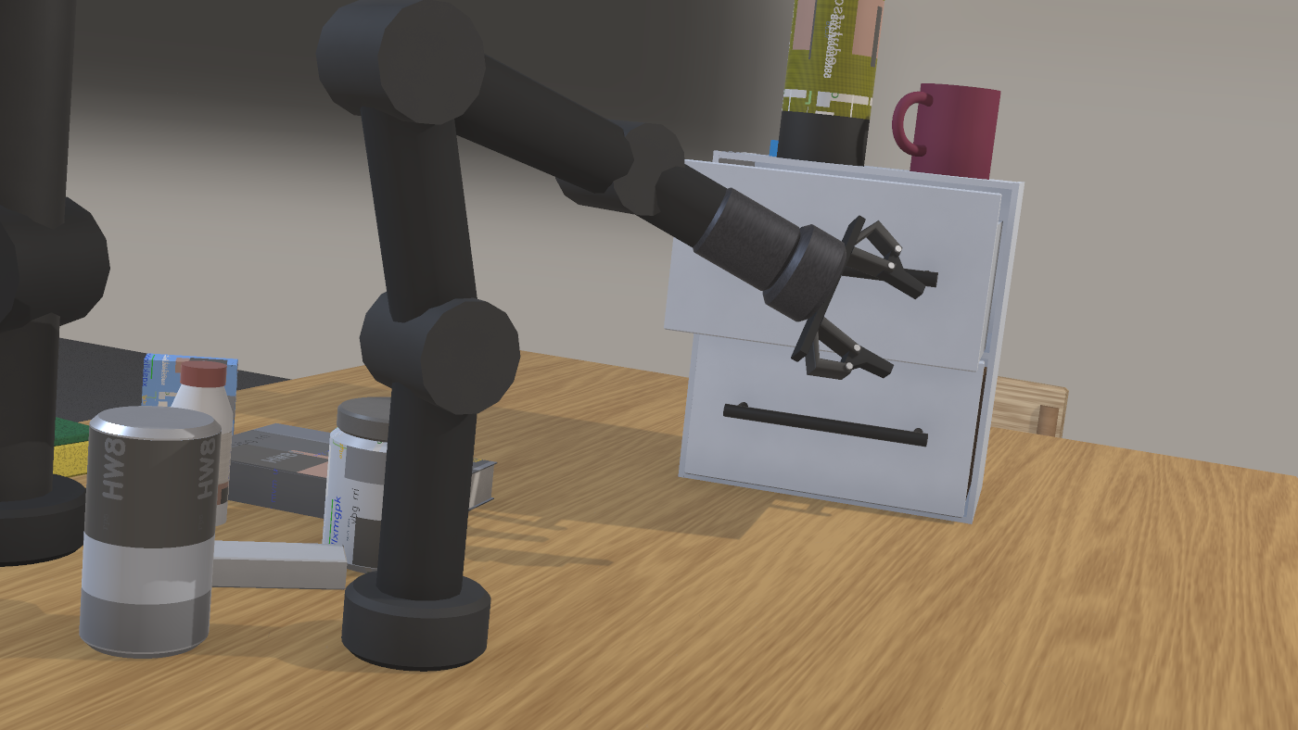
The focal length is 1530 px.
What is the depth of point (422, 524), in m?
0.817
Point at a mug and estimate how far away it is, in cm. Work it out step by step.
Pixel: (949, 130)
Edges: (939, 173), (949, 84)
Span in the image = √((949 − 939)² + (173 − 84)²) = 90 px
Real span ≈ 7.5 cm
Depth = focal length × real span / span in the image = 1530 × 7.5 / 90 = 127.5 cm
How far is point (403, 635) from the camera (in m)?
0.809
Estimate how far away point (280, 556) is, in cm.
93.0
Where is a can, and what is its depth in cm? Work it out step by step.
Pixel: (149, 531)
Edges: (143, 658), (156, 406)
Span in the image = √((156 − 143)² + (658 − 406)²) = 252 px
Real span ≈ 13.1 cm
Depth = focal length × real span / span in the image = 1530 × 13.1 / 252 = 79.5 cm
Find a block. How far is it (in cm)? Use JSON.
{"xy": [279, 565], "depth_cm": 92.5}
